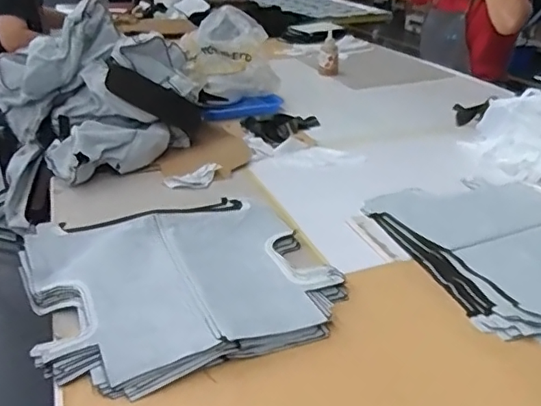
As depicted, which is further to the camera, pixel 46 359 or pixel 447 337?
pixel 447 337

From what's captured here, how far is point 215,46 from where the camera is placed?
145.6cm

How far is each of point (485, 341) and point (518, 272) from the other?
151 mm

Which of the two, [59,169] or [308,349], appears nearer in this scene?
[308,349]

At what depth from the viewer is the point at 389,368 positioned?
60.4 cm

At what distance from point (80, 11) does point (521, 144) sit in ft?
2.97

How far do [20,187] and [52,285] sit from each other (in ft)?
1.68

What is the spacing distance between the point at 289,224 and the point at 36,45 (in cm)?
66.1

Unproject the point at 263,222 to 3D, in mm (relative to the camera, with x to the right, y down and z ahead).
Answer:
(-10, 29, 828)

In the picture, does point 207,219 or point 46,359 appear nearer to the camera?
point 46,359

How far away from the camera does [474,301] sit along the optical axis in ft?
2.30

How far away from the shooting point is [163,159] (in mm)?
1118

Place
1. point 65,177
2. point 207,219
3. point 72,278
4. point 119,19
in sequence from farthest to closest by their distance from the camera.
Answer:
point 119,19, point 65,177, point 207,219, point 72,278

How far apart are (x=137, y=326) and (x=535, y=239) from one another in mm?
589

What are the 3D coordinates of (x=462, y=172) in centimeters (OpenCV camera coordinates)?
(37.8, -5.9, 108.6)

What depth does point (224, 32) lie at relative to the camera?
148.0 centimetres

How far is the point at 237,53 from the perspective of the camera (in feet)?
4.68

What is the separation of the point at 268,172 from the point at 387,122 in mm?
401

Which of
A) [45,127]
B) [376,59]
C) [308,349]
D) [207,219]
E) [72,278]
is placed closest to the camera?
[308,349]

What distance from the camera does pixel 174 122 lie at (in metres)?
1.17

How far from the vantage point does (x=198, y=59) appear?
144.3cm

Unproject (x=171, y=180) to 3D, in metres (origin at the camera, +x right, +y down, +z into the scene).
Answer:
(-0.188, -0.043, 1.033)

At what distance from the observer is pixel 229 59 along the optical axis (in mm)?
1436
